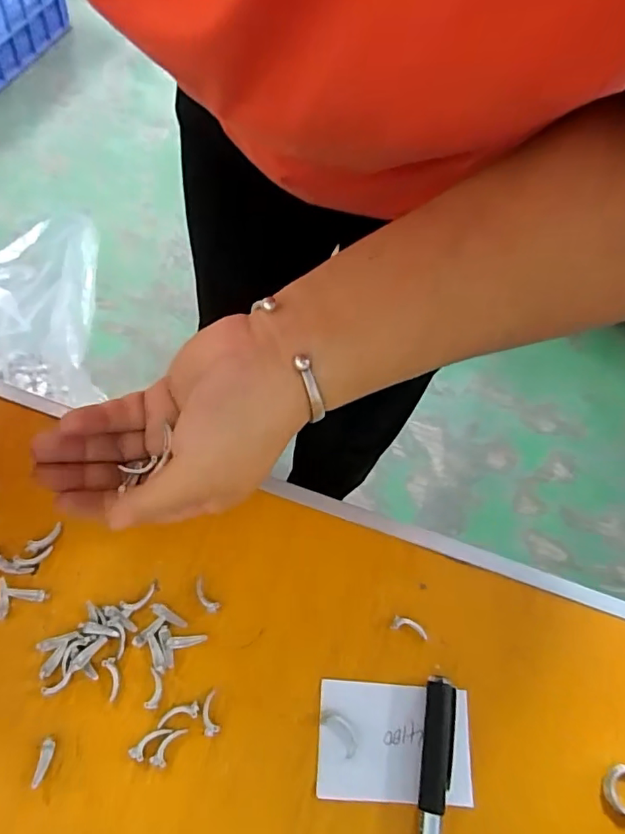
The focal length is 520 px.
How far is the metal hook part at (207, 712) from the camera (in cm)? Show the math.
Edges: (208, 693), (214, 736)
True size: about 2.1 cm
Size in the image = sqrt((214 - 208)^2 + (736 - 693)^2) = 43 px
Distance = focal length * true size / size in the image = 520 * 2.1 / 43 = 25.4 cm
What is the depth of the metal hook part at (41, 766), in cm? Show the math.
Edges: (50, 737), (37, 788)
True size: about 2.5 cm
Size in the image = sqrt((50 - 37)^2 + (788 - 737)^2) = 53 px
Distance = focal length * true size / size in the image = 520 * 2.5 / 53 = 24.5 cm
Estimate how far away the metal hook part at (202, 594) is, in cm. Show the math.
Edges: (196, 582), (217, 611)
True size: about 1.9 cm
Size in the image = sqrt((217 - 196)^2 + (611 - 582)^2) = 36 px
Distance = focal length * true size / size in the image = 520 * 1.9 / 36 = 27.4 cm
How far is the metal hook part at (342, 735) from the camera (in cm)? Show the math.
Edges: (322, 711), (355, 754)
True size: about 2.6 cm
Size in the image = sqrt((355 - 322)^2 + (754 - 711)^2) = 54 px
Distance = focal length * true size / size in the image = 520 * 2.6 / 54 = 25.0 cm
